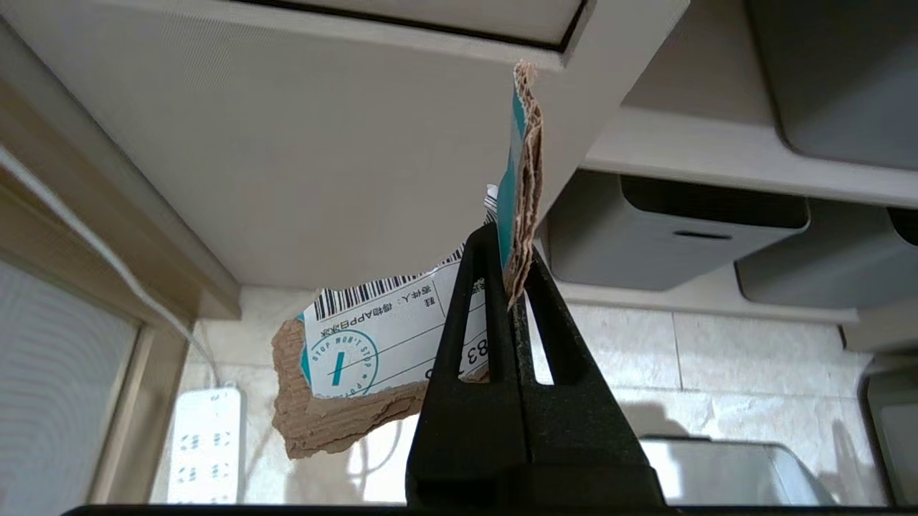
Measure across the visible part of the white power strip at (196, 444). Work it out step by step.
Real size ≈ 10.0 cm
Endpoints: (172, 443), (242, 448)
Apparent size = √((242 - 172)² + (448 - 443)²) = 70 px
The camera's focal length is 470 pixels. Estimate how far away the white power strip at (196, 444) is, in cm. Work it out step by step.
Depth = focal length · real size / apparent size = 470 · 10.0 / 70 = 67.1 cm
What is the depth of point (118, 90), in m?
0.34
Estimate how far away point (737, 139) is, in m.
0.47
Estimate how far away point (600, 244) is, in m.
0.65
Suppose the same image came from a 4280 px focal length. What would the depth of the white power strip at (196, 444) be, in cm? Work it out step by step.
Depth = focal length · real size / apparent size = 4280 · 10.0 / 70 = 611.4 cm
